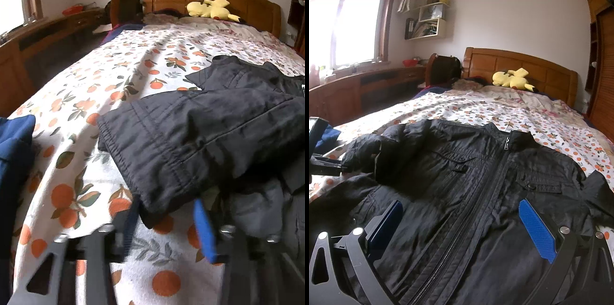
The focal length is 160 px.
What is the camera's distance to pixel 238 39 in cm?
62.7

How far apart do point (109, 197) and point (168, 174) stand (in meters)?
0.064

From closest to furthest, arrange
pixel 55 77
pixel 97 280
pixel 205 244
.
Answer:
pixel 97 280, pixel 205 244, pixel 55 77

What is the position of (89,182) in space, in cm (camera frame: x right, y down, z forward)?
(-6.5, 2.9, 14.8)

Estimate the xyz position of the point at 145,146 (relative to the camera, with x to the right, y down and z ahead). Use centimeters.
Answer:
(-0.6, -0.4, 11.8)

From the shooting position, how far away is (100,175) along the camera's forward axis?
152 millimetres

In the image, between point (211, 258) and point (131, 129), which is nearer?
point (211, 258)

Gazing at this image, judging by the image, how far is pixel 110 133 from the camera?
13.5cm

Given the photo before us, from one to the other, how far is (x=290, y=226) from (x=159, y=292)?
13.4cm

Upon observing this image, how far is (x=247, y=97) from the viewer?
11.7cm

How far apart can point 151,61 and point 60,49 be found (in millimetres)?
1018

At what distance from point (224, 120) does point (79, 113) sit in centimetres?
20.9

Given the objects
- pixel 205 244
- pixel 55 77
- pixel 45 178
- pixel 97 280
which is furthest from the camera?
pixel 55 77

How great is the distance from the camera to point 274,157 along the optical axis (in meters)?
0.112

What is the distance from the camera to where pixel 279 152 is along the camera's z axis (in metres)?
0.109

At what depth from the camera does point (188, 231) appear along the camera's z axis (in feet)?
0.385

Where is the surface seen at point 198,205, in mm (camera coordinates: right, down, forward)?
(31, 37, 101)

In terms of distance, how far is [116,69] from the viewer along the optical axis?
0.315 m

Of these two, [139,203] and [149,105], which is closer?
[139,203]

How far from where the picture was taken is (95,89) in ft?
0.868

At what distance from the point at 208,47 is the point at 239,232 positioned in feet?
1.827

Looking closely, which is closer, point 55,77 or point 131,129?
point 131,129

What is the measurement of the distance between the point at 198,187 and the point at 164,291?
0.087 metres
